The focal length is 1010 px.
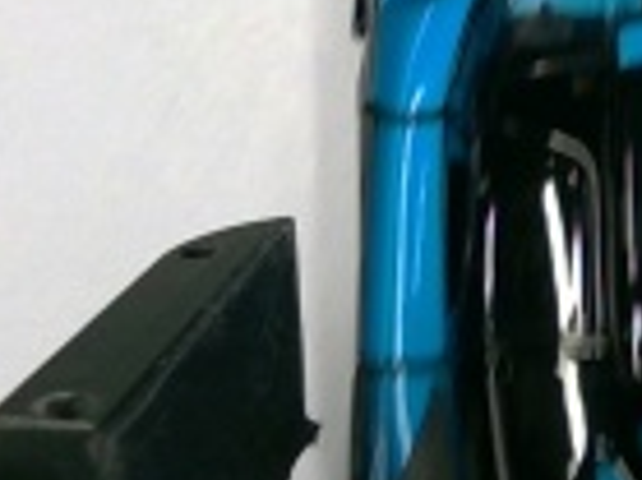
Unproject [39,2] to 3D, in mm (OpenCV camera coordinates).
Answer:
(-38, -34, 153)

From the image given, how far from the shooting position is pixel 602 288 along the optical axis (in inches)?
2.95

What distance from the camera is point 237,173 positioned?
134 mm

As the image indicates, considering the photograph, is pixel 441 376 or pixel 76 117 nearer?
pixel 441 376

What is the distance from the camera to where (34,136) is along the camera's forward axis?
0.146m

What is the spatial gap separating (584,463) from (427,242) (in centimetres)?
2.2

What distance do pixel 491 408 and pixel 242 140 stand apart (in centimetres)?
6.9

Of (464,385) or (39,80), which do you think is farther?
(39,80)

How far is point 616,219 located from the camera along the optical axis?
0.249 feet

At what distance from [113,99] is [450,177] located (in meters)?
0.073

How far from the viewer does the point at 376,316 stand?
8.1 centimetres

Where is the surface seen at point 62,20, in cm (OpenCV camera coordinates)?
(-3.4, -3.1, 15.1)

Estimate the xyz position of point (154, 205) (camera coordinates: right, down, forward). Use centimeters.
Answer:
(-2.0, -0.5, 13.6)

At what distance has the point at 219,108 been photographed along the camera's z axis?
5.41 inches

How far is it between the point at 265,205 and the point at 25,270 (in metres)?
0.032

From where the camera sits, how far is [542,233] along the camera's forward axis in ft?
0.256

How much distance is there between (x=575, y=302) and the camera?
0.075 metres

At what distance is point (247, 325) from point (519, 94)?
2.9cm

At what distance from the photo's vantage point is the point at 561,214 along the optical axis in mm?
78

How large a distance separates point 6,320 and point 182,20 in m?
0.045

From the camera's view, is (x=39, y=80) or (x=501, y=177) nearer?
(x=501, y=177)
